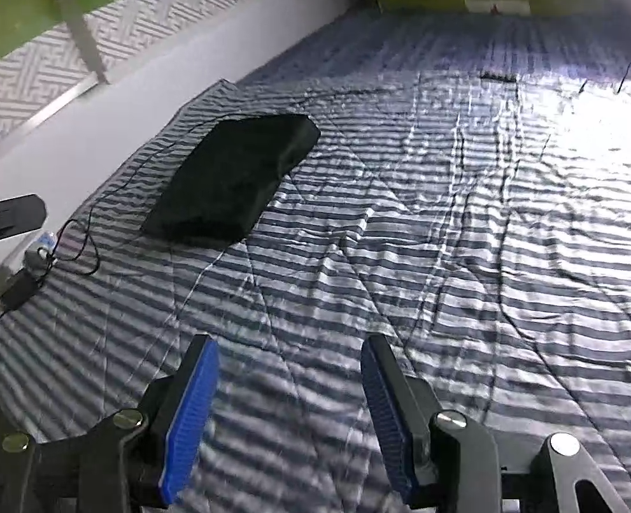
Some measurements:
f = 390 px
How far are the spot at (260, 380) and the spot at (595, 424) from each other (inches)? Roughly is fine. 11
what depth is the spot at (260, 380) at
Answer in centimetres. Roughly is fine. 34
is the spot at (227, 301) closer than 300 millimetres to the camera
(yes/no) No.
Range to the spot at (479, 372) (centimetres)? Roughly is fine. 29
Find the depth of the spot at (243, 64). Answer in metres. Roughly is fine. 1.04
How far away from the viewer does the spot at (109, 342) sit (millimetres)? 422
